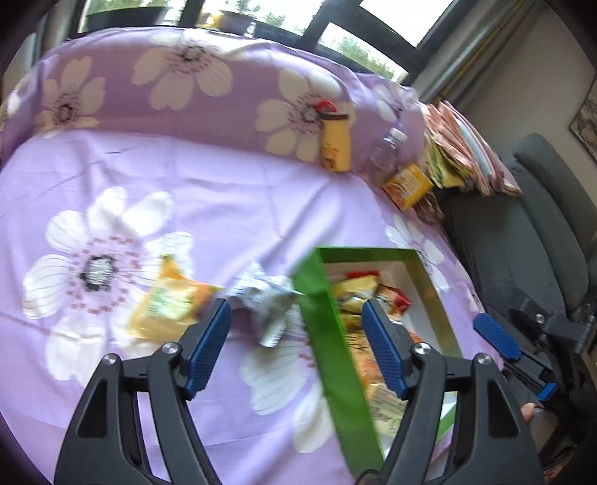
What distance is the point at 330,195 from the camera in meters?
0.433

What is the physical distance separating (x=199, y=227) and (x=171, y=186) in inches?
3.36

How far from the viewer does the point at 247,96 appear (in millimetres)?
389

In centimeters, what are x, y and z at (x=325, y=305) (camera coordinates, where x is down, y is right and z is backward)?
(6.1, 2.6, -22.3)

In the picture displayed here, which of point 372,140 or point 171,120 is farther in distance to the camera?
point 372,140

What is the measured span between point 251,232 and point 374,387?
24.8 cm

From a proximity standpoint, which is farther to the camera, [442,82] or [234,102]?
[442,82]

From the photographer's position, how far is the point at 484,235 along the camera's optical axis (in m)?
0.591

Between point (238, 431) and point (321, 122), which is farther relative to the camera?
point (321, 122)

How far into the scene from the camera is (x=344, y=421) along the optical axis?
180 mm

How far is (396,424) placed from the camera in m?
0.193

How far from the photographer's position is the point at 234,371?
0.650 feet

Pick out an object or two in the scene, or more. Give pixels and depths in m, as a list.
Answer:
- yellow-orange plastic packet (168, 303): 0.183 m
- crumpled silver-and-blue foil packet (267, 298): 0.214 m

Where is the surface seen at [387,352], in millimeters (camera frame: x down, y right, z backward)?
(43, 35, -79)

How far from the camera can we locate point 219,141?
396mm

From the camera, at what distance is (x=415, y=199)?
1.801ft

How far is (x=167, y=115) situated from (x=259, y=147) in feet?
0.703

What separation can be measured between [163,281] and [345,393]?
0.208 meters
